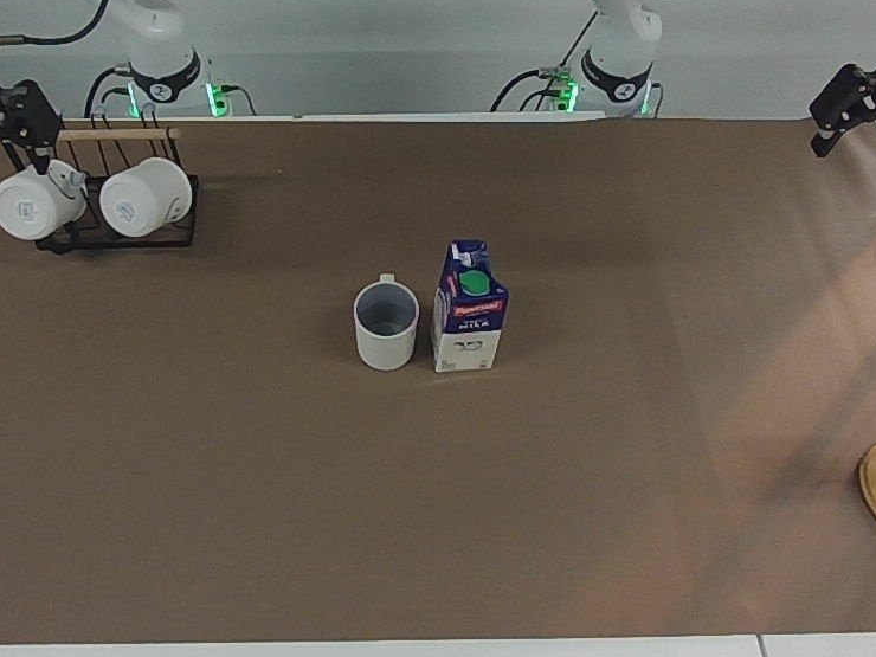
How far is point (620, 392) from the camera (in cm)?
96.2
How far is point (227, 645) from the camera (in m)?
0.778
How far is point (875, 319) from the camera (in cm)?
103.7
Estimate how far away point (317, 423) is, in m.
0.926
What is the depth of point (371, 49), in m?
1.886
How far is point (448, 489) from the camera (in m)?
0.879
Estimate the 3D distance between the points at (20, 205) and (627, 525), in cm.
85.9
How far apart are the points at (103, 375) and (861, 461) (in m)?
0.975
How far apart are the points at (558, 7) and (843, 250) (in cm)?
98.1
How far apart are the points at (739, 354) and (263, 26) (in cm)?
135.6
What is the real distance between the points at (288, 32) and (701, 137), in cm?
106.0
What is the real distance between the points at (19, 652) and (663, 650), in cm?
68.7
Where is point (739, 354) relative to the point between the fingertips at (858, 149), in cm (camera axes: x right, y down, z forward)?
-0.1, 24.0, 25.5
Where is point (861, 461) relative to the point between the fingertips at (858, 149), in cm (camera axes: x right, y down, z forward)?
11.3, 36.3, 17.3
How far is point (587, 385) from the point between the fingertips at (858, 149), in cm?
42.0
